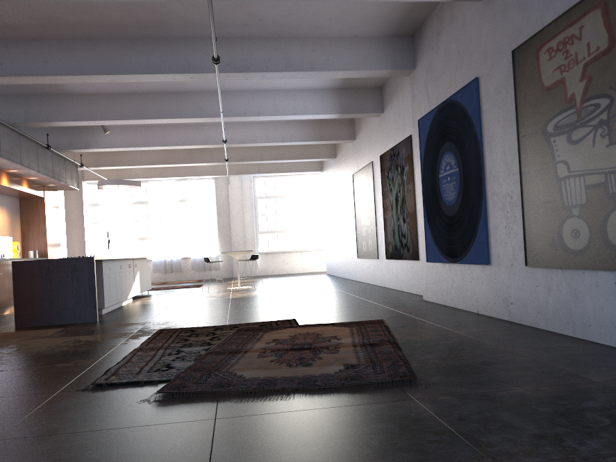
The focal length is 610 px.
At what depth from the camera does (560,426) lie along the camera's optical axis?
276 centimetres

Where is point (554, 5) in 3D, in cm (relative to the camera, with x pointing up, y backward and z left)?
(192, -521, -210)

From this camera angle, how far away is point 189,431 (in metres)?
3.09

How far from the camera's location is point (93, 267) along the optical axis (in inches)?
359

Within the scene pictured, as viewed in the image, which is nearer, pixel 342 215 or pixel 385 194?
pixel 385 194

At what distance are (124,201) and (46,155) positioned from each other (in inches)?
381

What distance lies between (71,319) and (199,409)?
6225mm

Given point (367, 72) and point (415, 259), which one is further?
point (415, 259)

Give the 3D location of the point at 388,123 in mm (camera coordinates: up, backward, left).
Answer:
(2059, -11761, -1541)

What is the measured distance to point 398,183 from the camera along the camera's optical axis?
36.8ft

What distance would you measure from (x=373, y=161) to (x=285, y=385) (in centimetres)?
973

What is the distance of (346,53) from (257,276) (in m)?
14.0

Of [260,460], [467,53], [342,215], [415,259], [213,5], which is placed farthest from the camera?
[342,215]

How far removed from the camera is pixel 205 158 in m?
17.4

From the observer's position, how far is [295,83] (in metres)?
11.5

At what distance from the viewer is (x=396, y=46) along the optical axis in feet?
30.1

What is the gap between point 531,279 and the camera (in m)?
5.85

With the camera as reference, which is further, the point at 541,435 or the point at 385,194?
the point at 385,194

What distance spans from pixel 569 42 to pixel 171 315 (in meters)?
6.76

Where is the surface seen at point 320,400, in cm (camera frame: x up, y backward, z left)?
(-98, -354, -7)

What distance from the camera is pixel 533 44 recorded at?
18.3 ft

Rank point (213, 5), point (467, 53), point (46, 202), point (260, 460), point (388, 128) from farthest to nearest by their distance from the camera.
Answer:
point (46, 202)
point (388, 128)
point (213, 5)
point (467, 53)
point (260, 460)

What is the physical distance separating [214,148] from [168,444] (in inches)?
593
